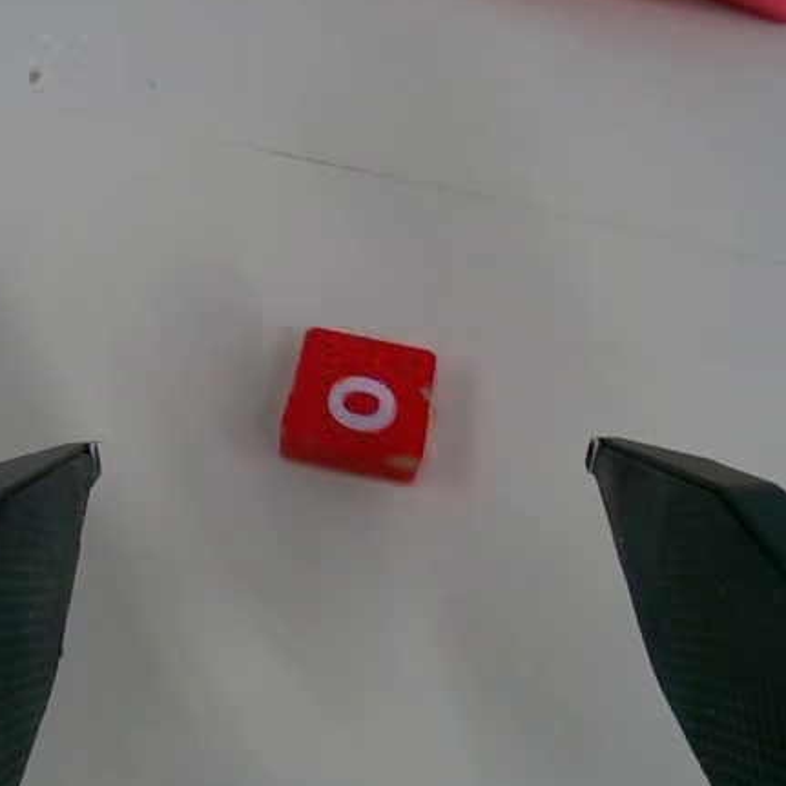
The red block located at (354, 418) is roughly 0.033 m across.
